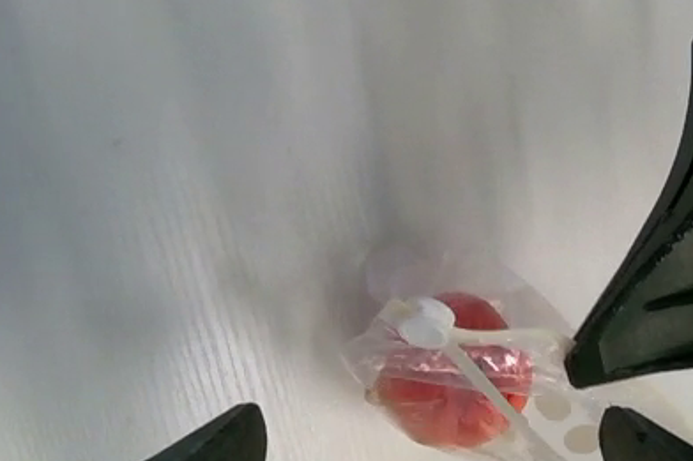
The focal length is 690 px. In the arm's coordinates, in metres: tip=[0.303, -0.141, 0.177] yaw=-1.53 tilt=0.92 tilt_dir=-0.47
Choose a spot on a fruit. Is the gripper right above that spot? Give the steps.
Fruit: at (444, 385)
Going straight down, the gripper lands at: (226, 344)
Error right in the picture ≈ 0.061 m
Error up in the picture ≈ -0.010 m
Picture right, in the arm's axes = (cos(yaw), sin(yaw)) = (cos(-1.53), sin(-1.53)) = (0.041, -0.999)
Picture up, in the arm's axes = (-sin(yaw), cos(yaw)) = (0.999, 0.041)
Move = error right × picture right + error up × picture up = 0.061 × (0.041, -0.999) + (-0.010) × (0.999, 0.041) = (-0.007, -0.061) m
Target = tip + move = (0.303, -0.141) + (-0.007, -0.061) = (0.296, -0.202) m
Distance to move = √((-0.007)² + (-0.061)²) = 0.061 m
Lined up (within 0.02 m)? 0.061 ≥ 0.02, so no
